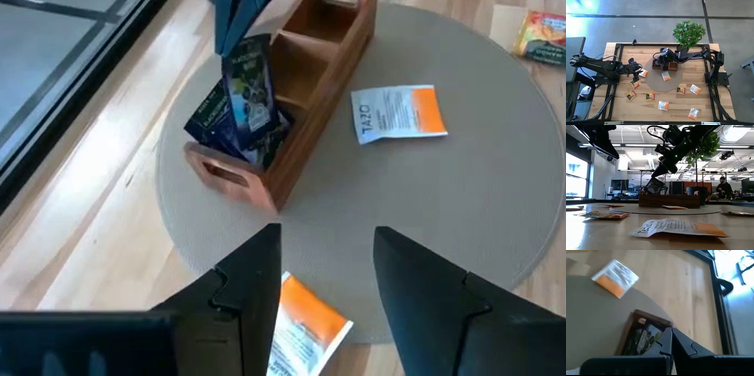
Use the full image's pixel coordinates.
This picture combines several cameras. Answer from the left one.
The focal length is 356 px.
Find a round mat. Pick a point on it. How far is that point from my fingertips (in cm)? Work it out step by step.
Where the fingertips would meet: at (335, 244), depth ≈ 11.0 cm
Round mat: at (475, 190), depth ≈ 29.8 cm
Ahead = object depth − fingertip depth = 29.8 − 11.0 = 18.8 cm
Right of the fingertips ≈ 13.6 cm
Down from the fingertips ≈ -1.2 cm
Straight-line distance = √(ahead² + right² + down²) = √(18.8² + 13.6² + (-1.2)²) = 23.2 cm
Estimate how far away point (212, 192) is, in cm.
32.7
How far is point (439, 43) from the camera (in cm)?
38.4
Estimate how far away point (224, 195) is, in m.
0.33
